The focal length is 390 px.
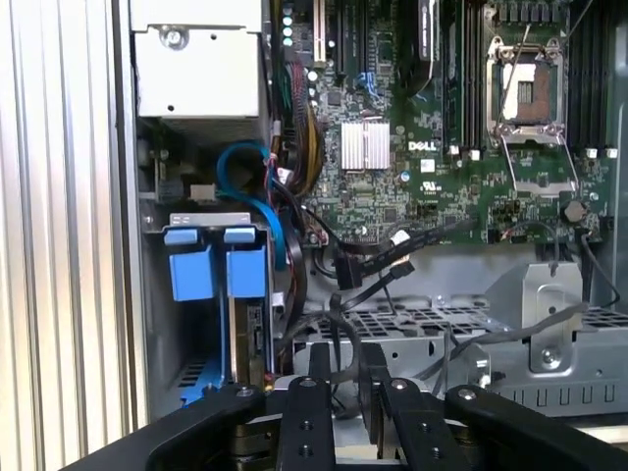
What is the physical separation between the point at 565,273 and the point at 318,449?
283mm

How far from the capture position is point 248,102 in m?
0.202

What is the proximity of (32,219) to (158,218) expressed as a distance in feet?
0.677

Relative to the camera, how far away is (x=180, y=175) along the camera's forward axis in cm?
24.8

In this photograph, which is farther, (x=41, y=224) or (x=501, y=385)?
(x=41, y=224)

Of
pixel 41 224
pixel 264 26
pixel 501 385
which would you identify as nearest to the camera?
pixel 264 26

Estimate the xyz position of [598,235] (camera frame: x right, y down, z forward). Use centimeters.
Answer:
(27.8, -0.5, 37.6)

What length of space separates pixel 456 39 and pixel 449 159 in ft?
0.336

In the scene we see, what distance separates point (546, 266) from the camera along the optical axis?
0.291m

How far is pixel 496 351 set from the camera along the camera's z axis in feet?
0.958

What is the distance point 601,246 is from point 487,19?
0.244 m

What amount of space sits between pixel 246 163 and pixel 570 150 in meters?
0.306

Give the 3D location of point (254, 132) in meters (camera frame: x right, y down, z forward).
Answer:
(-0.037, -0.066, 0.238)

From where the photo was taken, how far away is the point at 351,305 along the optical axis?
0.351 metres

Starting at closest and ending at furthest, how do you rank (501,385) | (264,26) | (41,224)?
1. (264,26)
2. (501,385)
3. (41,224)

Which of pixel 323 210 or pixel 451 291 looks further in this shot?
pixel 451 291

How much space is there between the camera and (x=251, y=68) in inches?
7.94

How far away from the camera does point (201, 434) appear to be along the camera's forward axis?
0.313 feet

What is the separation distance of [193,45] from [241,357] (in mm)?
172

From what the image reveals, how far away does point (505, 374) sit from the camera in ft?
0.964

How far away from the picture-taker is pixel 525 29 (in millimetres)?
355

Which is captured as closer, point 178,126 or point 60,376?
point 178,126

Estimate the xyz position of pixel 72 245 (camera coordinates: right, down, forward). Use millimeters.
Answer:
(-225, 6, 356)
